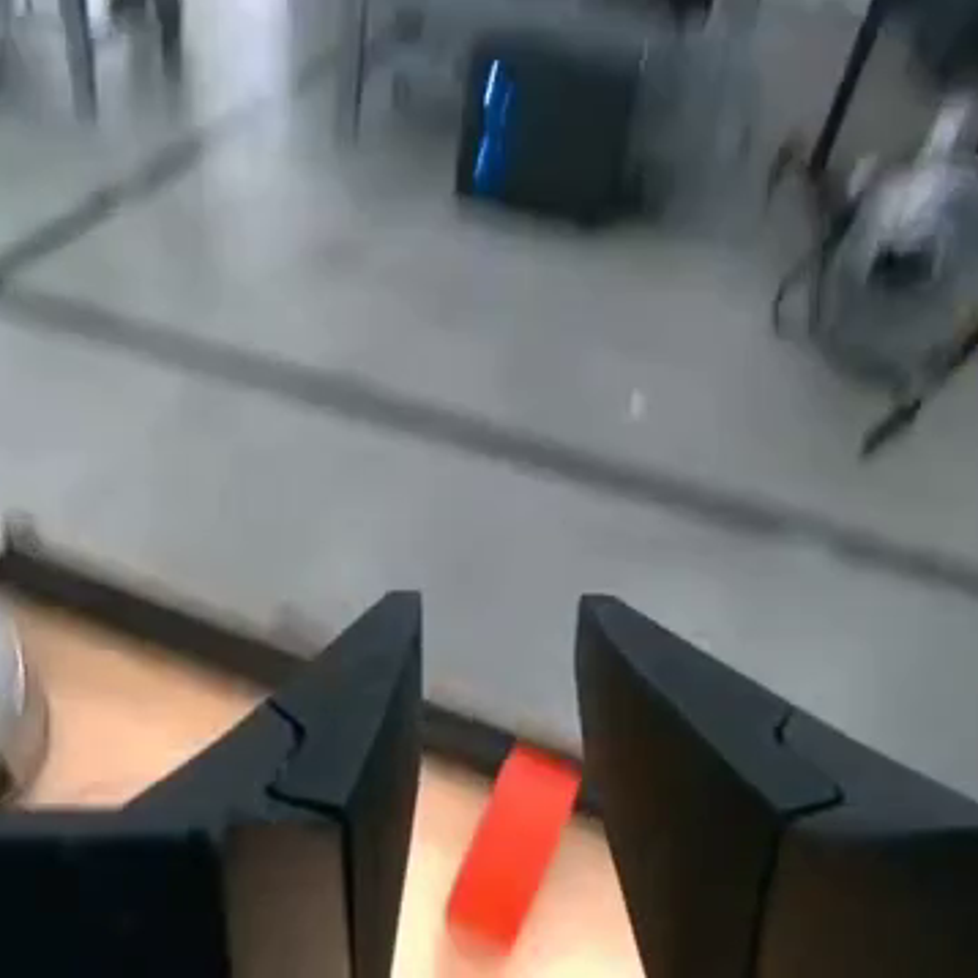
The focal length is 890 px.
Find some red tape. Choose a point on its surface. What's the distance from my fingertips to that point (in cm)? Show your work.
Where the fingertips would meet: at (510, 635), depth ~ 10.9 cm
Red tape: at (509, 840), depth ~ 28.7 cm
Forward = object depth - fingertip depth = 28.7 - 10.9 = 17.8 cm
Right of the fingertips ~ 1.7 cm
Down from the fingertips ~ 9.7 cm
Straight-line distance = sqrt(forward**2 + right**2 + down**2) = sqrt(17.8**2 + 1.7**2 + 9.7**2) = 20.3 cm
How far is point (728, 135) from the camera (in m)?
3.185
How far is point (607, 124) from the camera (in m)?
2.432
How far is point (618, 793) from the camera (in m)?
0.087
